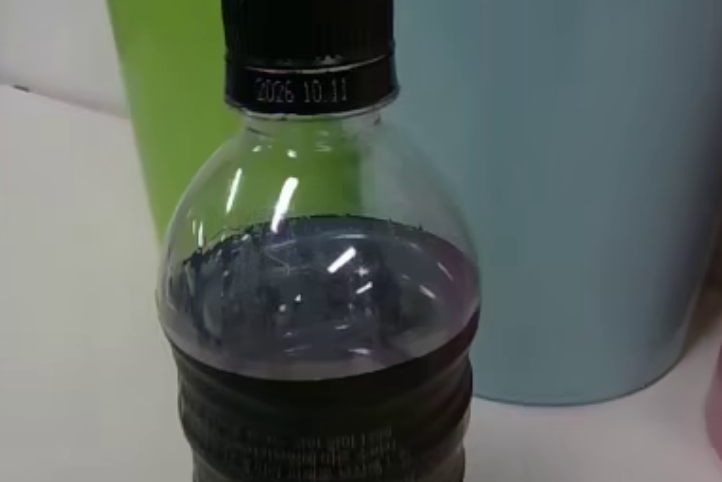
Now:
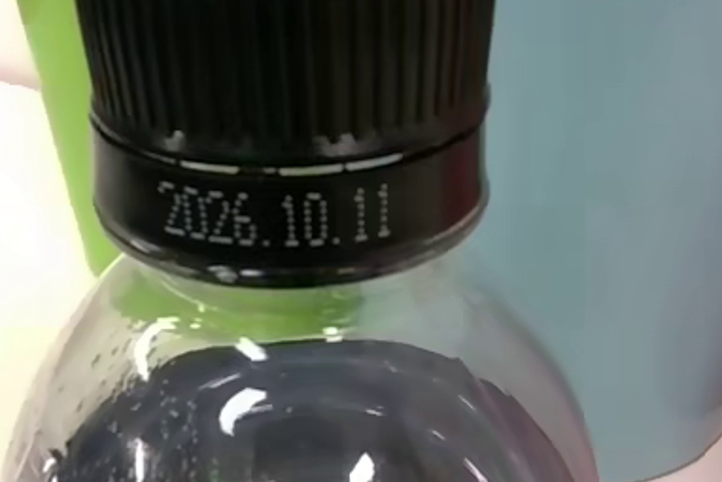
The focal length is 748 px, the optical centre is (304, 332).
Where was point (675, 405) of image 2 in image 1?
[612, 334]
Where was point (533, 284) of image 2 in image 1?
[492, 235]
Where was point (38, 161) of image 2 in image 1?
[119, 173]
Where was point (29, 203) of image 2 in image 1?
[113, 205]
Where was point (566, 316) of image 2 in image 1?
[517, 259]
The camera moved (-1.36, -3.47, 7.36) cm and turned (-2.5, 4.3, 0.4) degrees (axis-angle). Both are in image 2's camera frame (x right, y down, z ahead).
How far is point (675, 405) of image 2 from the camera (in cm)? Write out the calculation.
Same point in image 1: (612, 334)
Lens distortion: small
Without the rotation = (612, 334) rotated by (2.5, -4.3, -0.4) degrees = (548, 300)
Shift in x = 548 - 675 = -127 px
Pixels from centre = 548 - 304 = 244 px
Depth = (focal length * move right - pixels from centre * move ahead) / shift = (748 * (-1.36) - 244 * 7.36) / (-127) = (-1017.28 - 1795.84) / (-127) = -2813.12 / (-127) = 22.2 cm
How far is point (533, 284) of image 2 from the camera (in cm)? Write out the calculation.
Same point in image 1: (492, 235)
Lens distortion: small
Without the rotation = (492, 235) rotated by (2.5, -4.3, -0.4) degrees = (434, 202)
Shift in x = 434 - 533 = -99 px
Pixels from centre = 434 - 304 = 130 px
Depth = (focal length * move right - pixels from centre * move ahead) / shift = (748 * (-1.36) - 130 * 7.36) / (-99) = (-1017.28 - 956.8) / (-99) = -1974.08 / (-99) = 19.9 cm
